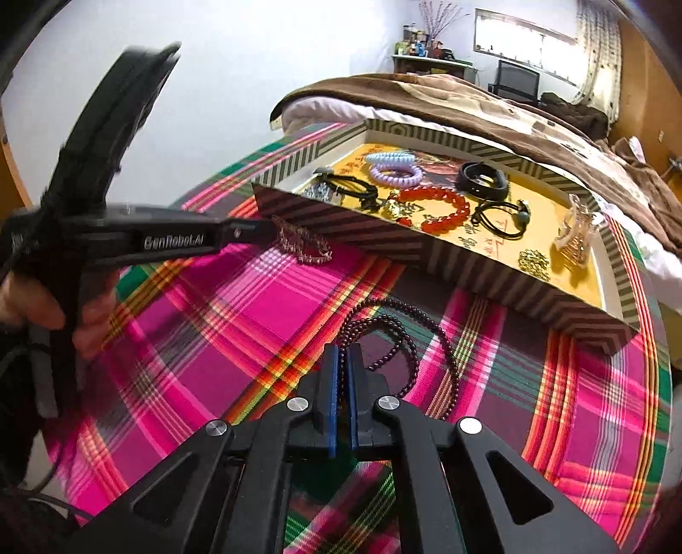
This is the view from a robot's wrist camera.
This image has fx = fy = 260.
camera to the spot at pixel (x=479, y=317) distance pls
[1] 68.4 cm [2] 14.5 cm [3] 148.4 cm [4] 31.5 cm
2

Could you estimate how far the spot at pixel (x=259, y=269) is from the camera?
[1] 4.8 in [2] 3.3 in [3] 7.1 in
3

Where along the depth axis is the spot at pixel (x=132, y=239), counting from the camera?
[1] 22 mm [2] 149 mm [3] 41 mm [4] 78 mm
4

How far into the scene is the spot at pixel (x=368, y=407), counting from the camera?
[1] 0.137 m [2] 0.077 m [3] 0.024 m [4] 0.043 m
2

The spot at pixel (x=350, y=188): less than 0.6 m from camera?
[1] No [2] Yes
2

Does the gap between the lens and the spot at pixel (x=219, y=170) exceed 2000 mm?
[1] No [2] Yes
1

